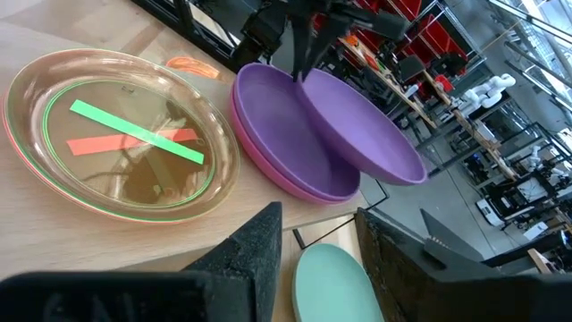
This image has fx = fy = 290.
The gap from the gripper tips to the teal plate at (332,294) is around 393 mm.
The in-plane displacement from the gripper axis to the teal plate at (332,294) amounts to 60 mm right and 295 mm down.
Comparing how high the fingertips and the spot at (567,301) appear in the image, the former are higher.
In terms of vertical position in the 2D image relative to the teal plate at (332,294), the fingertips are further up.
